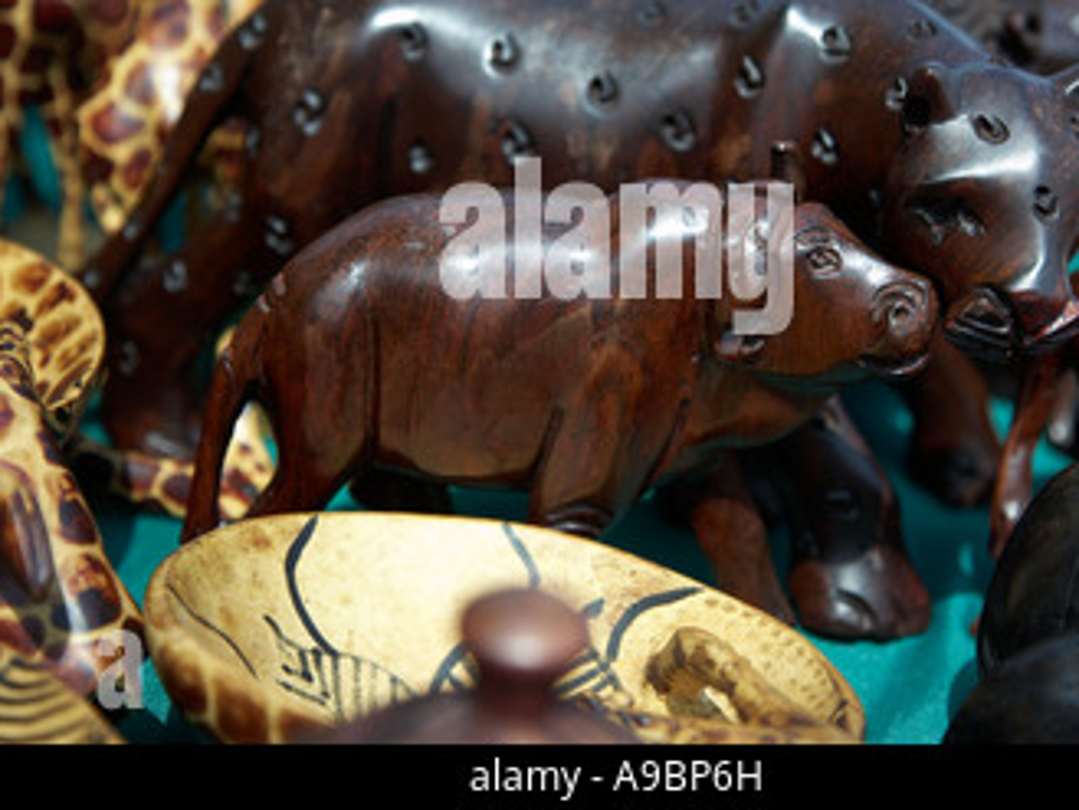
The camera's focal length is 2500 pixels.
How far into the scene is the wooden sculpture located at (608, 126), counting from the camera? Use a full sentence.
The estimated depth of the wooden sculpture located at (608, 126) from the camera is 18.9 inches.
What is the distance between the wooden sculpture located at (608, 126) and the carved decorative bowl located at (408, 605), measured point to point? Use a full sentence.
Measured in 3D, the distance from the wooden sculpture located at (608, 126) to the carved decorative bowl located at (408, 605) is 4.2 inches.
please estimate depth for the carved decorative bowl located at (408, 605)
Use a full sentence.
The carved decorative bowl located at (408, 605) lies at roughly 16.9 inches from the camera.
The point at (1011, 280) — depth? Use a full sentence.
The z-distance from the camera to the point at (1011, 280) is 17.1 inches.
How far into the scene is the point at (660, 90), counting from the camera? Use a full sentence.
The camera sees the point at (660, 90) at a depth of 18.9 inches.
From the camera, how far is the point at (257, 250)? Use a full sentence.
The camera is separated from the point at (257, 250) by 19.6 inches.
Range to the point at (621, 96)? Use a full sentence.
Relative to the camera, the point at (621, 96) sits at a depth of 18.9 inches.
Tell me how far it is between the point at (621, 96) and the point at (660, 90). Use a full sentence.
The vector from the point at (621, 96) to the point at (660, 90) has a length of 0.3 inches.
